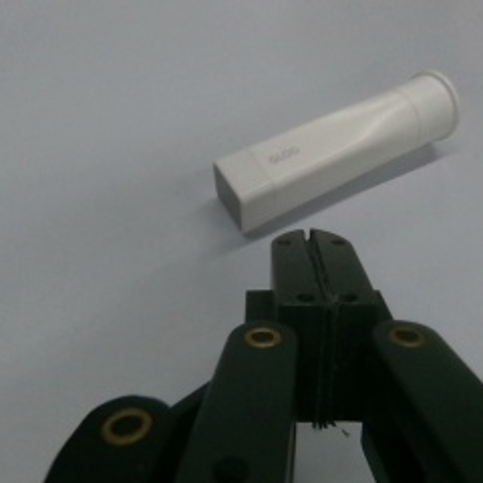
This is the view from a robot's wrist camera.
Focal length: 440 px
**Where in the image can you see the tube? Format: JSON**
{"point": [335, 147]}

